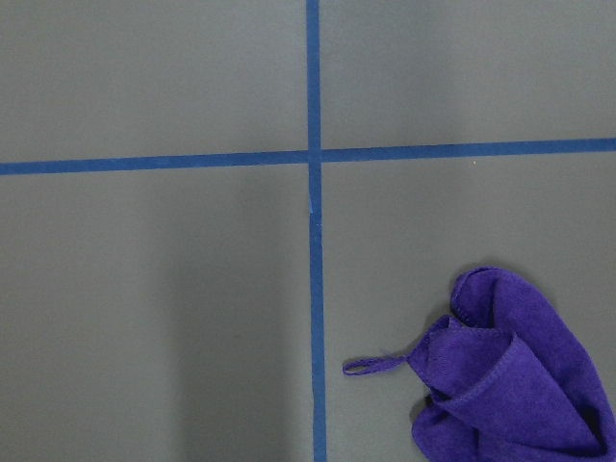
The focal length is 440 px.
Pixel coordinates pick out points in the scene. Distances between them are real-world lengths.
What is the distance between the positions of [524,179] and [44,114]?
381 millimetres

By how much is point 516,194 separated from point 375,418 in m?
0.198

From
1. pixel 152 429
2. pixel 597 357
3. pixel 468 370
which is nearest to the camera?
pixel 468 370

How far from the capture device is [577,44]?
0.332 m

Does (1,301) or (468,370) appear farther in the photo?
(1,301)

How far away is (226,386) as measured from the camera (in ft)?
1.132

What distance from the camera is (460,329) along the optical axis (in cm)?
30.4

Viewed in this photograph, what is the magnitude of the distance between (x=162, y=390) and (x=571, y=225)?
1.101 feet

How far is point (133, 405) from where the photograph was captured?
0.350 metres

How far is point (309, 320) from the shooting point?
0.342 m

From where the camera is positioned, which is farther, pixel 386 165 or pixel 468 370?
pixel 386 165

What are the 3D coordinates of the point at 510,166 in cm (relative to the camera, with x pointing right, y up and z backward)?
(15.1, 4.7, -33.3)

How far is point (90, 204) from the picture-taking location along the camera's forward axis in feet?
1.168

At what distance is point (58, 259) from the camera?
1.171 feet

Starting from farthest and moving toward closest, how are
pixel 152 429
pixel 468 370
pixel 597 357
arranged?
pixel 152 429, pixel 597 357, pixel 468 370

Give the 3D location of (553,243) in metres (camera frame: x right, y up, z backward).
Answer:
(0.181, -0.011, -0.330)

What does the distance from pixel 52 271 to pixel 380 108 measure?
291mm

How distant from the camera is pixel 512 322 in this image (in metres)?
0.306

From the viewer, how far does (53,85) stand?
0.361 metres

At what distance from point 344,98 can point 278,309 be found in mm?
170

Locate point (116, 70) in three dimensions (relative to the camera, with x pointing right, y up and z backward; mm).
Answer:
(-154, 128, -357)

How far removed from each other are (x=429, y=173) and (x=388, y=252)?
0.068 m
